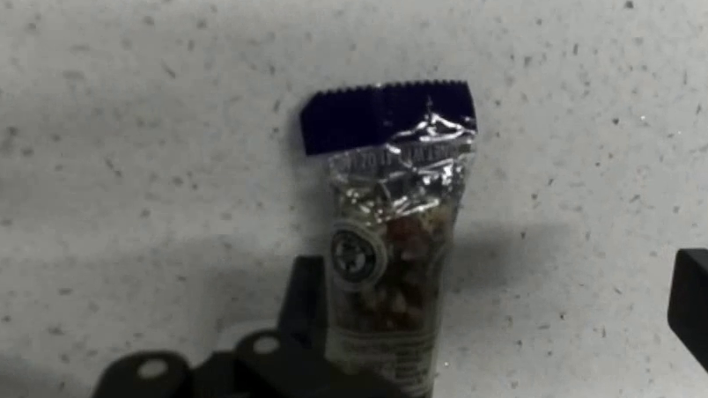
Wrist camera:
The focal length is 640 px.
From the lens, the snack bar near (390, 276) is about 17.1cm away.
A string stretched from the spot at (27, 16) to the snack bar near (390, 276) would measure 10.8cm.
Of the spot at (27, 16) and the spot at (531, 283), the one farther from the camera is the spot at (531, 283).
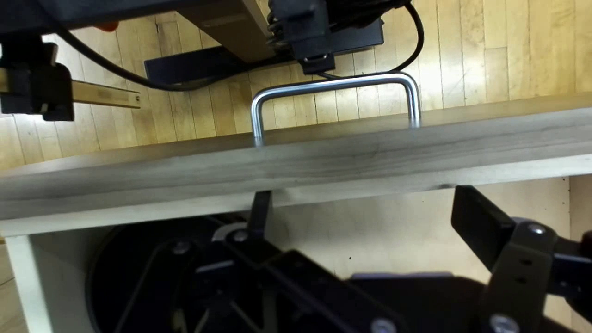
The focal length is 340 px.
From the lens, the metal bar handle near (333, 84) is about 21.0cm away.
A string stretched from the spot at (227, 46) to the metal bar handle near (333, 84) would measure 46.4cm.
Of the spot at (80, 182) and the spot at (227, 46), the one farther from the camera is the spot at (227, 46).
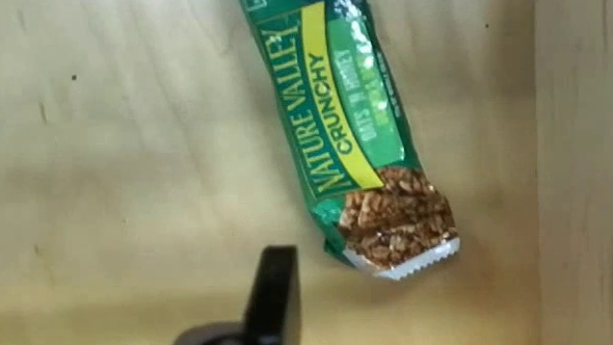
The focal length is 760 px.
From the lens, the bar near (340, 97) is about 25.7cm away.
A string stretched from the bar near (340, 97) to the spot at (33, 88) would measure 11.4cm.
